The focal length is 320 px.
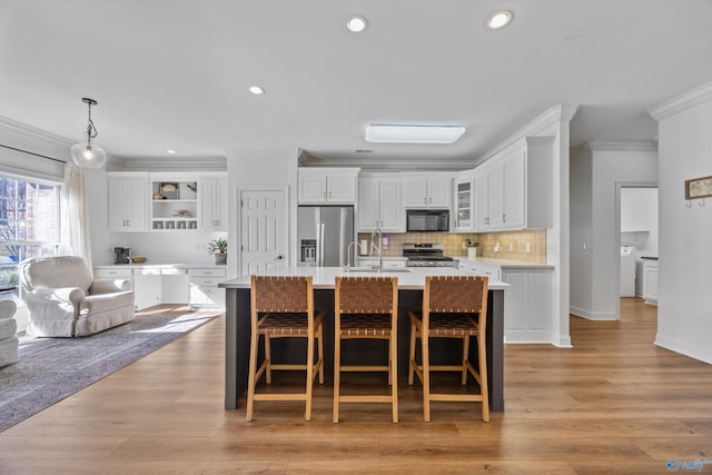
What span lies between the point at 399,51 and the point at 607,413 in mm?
2967

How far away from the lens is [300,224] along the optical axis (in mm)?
5105

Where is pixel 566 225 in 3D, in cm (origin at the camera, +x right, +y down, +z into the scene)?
(232, -13, 356)

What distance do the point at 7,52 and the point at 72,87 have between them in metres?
0.56

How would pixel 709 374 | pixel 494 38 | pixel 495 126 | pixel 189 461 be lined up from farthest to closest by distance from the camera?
pixel 495 126
pixel 709 374
pixel 494 38
pixel 189 461

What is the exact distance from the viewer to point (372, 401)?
2057mm

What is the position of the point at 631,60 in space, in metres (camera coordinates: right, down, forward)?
(2.21, -1.42, 2.60)

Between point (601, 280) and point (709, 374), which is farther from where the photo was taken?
point (601, 280)

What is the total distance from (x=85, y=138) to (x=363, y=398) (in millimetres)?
5374

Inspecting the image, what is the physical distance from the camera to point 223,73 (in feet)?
9.21

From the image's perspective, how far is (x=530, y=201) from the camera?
369 centimetres

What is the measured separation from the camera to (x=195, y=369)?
9.76 ft

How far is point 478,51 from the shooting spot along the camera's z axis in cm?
245

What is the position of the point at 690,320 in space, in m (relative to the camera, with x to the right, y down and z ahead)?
(3.37, 0.84, 3.27)

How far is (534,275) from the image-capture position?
3.69 m

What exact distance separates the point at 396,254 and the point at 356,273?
3.24 metres

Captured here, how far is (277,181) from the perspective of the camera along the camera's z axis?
5117 mm

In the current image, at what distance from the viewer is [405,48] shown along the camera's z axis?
2418 millimetres

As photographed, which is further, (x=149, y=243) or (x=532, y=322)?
(x=149, y=243)

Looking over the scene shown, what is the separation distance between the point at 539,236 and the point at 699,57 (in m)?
2.09

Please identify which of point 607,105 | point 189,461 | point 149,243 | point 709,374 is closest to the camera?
point 189,461

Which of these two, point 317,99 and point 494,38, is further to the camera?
point 317,99

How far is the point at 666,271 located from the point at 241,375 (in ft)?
14.4
